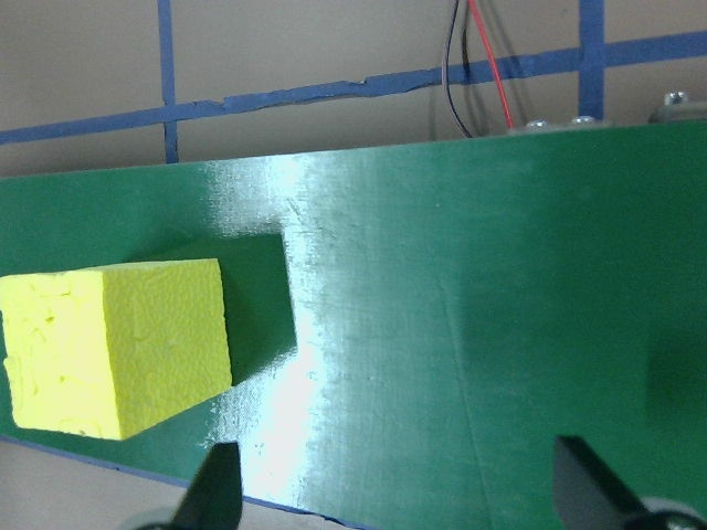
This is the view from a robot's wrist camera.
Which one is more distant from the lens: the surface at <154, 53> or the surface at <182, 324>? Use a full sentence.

As for the surface at <154, 53> and the surface at <182, 324>, the farther away is the surface at <154, 53>.

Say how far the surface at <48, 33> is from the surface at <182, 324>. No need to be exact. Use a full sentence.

A string stretched from the surface at <48, 33> to the surface at <182, 324> would measure 28cm.

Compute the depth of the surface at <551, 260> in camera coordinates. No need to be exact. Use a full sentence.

The surface at <551, 260> has a depth from the camera of 17cm.

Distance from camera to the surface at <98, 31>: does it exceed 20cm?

Yes.

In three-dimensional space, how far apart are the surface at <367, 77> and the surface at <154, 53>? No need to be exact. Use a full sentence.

A straight line from the surface at <367, 77> to the surface at <154, 53> would be 15cm long.

